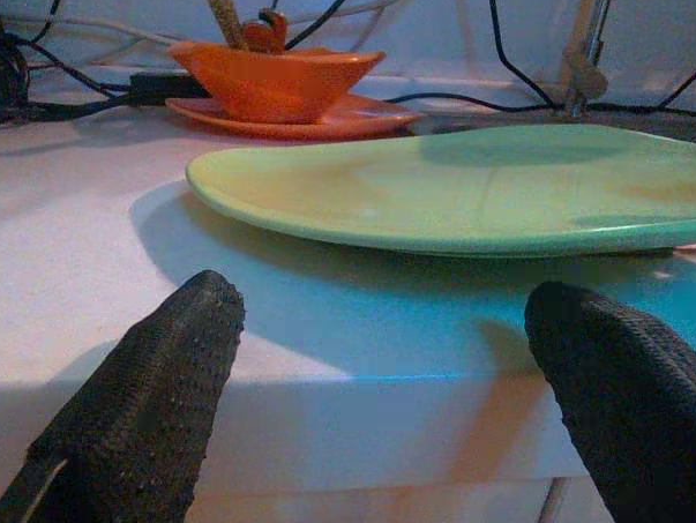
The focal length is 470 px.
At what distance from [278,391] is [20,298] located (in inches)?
3.61

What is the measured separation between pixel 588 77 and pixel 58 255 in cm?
58.9

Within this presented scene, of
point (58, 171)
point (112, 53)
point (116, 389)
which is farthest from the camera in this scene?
point (112, 53)

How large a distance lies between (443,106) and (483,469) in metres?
0.56

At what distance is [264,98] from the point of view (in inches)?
15.45

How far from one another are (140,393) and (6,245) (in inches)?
6.21

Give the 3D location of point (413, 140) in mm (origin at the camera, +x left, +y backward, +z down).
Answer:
(-44, -309, -80)

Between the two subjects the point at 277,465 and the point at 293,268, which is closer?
the point at 277,465

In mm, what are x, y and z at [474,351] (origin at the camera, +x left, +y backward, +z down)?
(-33, -119, 23)

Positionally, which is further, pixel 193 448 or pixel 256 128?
pixel 256 128

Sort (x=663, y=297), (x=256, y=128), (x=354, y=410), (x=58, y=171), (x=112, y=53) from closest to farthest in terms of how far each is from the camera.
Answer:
(x=354, y=410) → (x=663, y=297) → (x=58, y=171) → (x=256, y=128) → (x=112, y=53)

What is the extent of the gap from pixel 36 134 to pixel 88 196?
19.3 centimetres

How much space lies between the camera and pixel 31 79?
0.52 metres

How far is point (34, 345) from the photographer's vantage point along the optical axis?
0.394ft

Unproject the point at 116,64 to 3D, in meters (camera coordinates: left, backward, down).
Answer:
(0.278, -0.549, -0.237)

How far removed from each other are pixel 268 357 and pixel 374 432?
1.30 inches

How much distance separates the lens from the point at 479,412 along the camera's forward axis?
115mm

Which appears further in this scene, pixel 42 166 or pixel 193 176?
pixel 42 166

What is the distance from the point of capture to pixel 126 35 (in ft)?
1.76

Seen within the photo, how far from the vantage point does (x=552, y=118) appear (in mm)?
579

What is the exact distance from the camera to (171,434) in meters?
0.07

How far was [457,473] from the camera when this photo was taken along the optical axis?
124 millimetres

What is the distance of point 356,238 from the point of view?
12.3 centimetres
